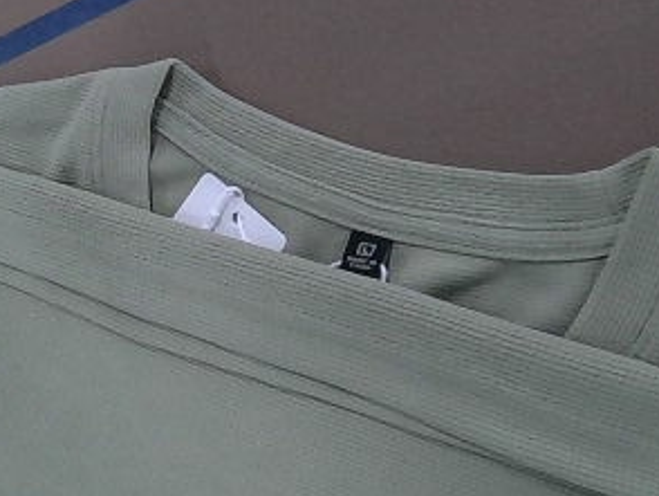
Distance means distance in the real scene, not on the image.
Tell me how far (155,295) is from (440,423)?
0.107m

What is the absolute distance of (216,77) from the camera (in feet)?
1.184

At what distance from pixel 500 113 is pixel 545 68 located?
1.9 centimetres

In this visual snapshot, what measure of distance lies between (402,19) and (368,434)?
13.6 cm

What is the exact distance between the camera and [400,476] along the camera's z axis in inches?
13.47

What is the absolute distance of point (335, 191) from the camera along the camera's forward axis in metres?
0.350

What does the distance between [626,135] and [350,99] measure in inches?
3.41

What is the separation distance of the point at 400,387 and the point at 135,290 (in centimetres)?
9.9

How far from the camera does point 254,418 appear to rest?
1.156ft

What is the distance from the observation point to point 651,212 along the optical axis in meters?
0.321

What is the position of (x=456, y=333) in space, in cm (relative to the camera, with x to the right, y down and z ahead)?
(4.0, 2.7, 33.5)

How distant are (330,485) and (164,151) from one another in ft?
0.427

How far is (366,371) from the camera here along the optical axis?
34.4 centimetres

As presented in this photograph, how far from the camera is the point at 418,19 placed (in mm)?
342

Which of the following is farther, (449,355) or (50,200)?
(50,200)

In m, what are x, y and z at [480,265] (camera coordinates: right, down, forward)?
(0.048, 0.006, 0.336)

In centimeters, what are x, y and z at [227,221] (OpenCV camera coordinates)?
(-3.5, -0.9, 35.9)

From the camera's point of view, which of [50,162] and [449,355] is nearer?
[449,355]

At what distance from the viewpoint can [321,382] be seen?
349 mm

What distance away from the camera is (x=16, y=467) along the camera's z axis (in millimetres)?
379
